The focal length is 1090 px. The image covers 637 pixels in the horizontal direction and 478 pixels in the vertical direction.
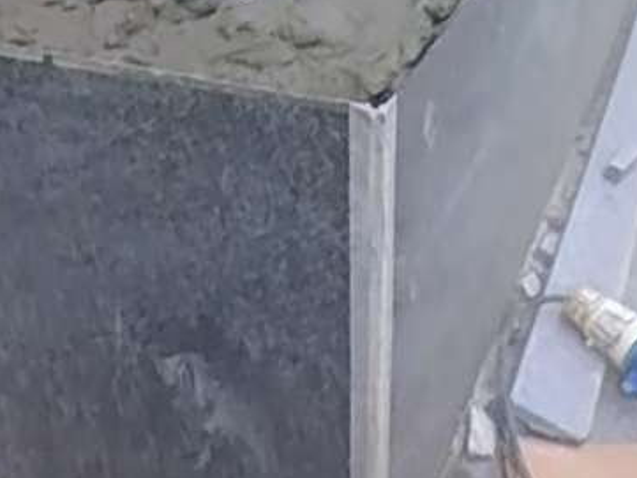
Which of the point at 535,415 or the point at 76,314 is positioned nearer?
the point at 76,314

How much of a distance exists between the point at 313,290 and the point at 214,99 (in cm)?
12.2

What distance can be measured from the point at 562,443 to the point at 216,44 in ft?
1.520

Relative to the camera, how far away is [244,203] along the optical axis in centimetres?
60.1

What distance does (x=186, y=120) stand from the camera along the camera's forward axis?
585 mm

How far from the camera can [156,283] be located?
66.9cm

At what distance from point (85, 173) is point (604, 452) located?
19.53 inches

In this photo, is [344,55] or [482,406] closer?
[344,55]

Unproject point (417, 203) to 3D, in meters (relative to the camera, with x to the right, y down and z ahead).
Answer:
(0.058, -0.021, 0.638)

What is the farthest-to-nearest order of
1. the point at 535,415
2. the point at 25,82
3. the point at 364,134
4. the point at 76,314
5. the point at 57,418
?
1. the point at 535,415
2. the point at 57,418
3. the point at 76,314
4. the point at 25,82
5. the point at 364,134

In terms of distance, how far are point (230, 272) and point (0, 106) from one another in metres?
0.164

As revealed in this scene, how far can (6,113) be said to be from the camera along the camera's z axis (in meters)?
0.629

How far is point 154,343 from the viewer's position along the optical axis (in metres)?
0.685

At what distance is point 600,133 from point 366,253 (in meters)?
0.804

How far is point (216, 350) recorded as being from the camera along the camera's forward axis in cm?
67.3

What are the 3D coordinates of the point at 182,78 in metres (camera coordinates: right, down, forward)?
(-0.072, -0.085, 0.573)

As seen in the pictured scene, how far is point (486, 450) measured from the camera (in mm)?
896

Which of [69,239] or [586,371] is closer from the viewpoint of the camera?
[69,239]

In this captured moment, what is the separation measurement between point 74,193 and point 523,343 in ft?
1.618

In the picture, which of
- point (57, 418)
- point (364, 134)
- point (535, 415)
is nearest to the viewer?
point (364, 134)

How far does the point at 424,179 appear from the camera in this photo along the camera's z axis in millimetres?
640

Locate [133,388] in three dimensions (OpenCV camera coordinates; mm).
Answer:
(-121, 97, 715)

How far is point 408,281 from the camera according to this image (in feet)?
2.157
